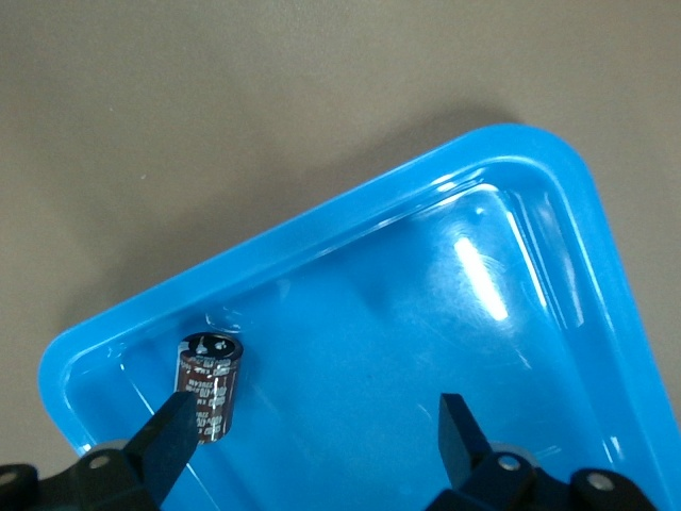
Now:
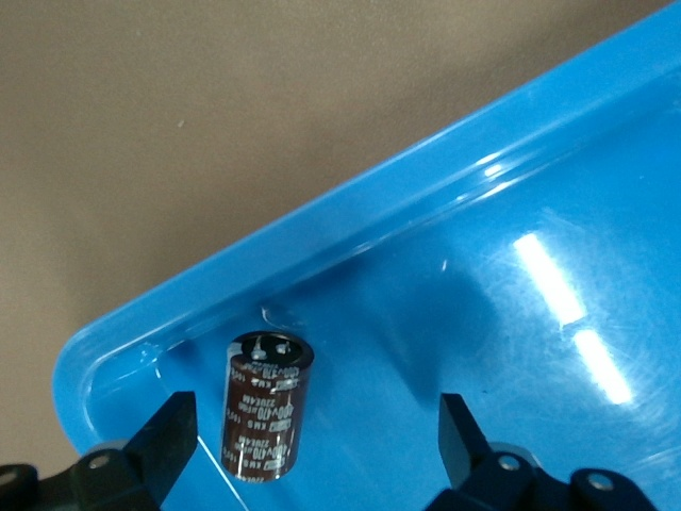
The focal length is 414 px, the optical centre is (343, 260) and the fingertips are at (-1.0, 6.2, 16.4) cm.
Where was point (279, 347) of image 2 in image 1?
[217, 344]
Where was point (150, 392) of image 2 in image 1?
[117, 380]
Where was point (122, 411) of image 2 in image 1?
[94, 395]
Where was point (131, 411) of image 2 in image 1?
[101, 395]
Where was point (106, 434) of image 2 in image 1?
[81, 413]
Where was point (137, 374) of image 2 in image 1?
[106, 365]
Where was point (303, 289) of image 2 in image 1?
[239, 300]
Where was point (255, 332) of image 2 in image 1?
[200, 333]
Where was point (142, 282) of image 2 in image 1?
[108, 297]
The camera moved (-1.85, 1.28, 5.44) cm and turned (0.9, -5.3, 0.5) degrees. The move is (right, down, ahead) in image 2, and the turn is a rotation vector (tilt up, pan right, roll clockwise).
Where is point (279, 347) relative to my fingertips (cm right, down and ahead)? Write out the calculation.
Match in image 1: (217, 344)
Lens distortion: small
Corrected for the turn = (217, 344) rotated by (-0.9, 5.3, -0.5) degrees = (258, 350)
Shift in x = 258 - 279 = -21 px
Pixels from centre = 258 - 343 = -85 px
Depth = (focal length * move right - pixels from centre * move ahead) / shift = (414 * (-1.85) - (-85) * 5.44) / (-21) = (-765.9 - (-462.4)) / (-21) = -303.5 / (-21) = 14.5 cm
Right of the camera = (x - centre x) * depth / focal length = (279 - 343) * 14.5 / 414 = -2.2 cm
Down from the camera = (y - centre y) * depth / focal length = (347 - 260) * 14.5 / 414 = 3.0 cm
From the fingertips = (right, down, depth) - fingertips = (-2.2, 3.0, 14.5) - (-1.0, 6.2, 16.4) = (-1.2, -3.2, -1.9) cm
Between the fingers? no
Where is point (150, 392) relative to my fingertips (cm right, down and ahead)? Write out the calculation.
Match in image 1: (117, 380)
Lens distortion: small, but there's too little parallax to triangulate reliably
Estimated depth ~ 16.5 cm
Right of the camera = (x - centre x) * depth / focal length = (150 - 343) * 16.5 / 414 = -7.7 cm
Down from the camera = (y - centre y) * depth / focal length = (392 - 260) * 16.5 / 414 = 5.3 cm
From the fingertips = (right, down, depth) - fingertips = (-7.7, 5.3, 16.5) - (-1.0, 6.2, 16.4) = (-6.7, -0.9, 0.1) cm
Between the fingers? no
